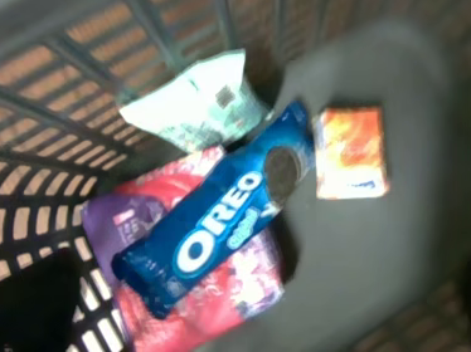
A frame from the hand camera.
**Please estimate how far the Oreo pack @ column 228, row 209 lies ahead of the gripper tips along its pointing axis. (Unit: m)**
0.169 m

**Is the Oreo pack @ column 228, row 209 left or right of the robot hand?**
left

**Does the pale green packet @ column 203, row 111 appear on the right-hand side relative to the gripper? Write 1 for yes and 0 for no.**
0

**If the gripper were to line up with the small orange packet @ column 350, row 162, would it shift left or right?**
right

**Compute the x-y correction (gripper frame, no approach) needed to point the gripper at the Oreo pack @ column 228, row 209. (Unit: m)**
left by 0.029 m, down by 0.112 m

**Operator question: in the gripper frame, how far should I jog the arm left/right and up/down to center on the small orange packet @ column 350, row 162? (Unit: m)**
right by 0.069 m, down by 0.107 m

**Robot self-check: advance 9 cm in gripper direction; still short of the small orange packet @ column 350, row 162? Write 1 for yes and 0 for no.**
1

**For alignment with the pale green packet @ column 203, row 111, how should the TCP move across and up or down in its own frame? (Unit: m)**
left by 0.043 m, down by 0.038 m

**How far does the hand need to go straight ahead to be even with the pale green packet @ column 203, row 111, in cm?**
17.7 cm

